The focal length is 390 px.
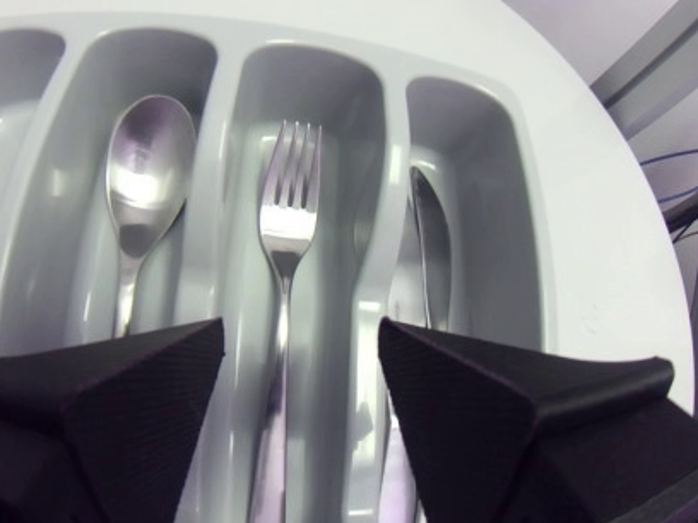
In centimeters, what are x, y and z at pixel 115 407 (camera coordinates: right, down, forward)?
(-3.9, 2.7, 5.5)

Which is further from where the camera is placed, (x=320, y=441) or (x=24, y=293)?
(x=320, y=441)

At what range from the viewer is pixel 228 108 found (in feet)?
0.39

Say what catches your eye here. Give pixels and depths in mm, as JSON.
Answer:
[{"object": "fork", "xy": [286, 195], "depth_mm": 168}, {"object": "spoon", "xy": [146, 154], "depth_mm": 140}, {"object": "knife", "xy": [433, 238], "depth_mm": 189}]

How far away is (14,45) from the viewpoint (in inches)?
4.03

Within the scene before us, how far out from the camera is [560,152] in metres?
0.25

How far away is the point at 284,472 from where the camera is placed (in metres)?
0.14

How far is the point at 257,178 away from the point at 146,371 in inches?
4.71

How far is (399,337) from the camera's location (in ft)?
0.35

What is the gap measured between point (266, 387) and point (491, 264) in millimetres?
108

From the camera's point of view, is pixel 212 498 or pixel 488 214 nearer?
pixel 212 498

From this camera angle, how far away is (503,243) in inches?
6.25

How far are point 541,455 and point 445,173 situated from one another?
173 millimetres

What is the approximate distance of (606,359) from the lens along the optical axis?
21.4 cm

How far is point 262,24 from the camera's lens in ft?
0.43

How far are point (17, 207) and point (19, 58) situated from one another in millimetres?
89

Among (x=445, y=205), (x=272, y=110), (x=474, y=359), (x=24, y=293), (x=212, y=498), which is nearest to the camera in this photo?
(x=474, y=359)

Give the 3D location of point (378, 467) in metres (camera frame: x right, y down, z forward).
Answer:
(0.013, 0.078, 0.133)
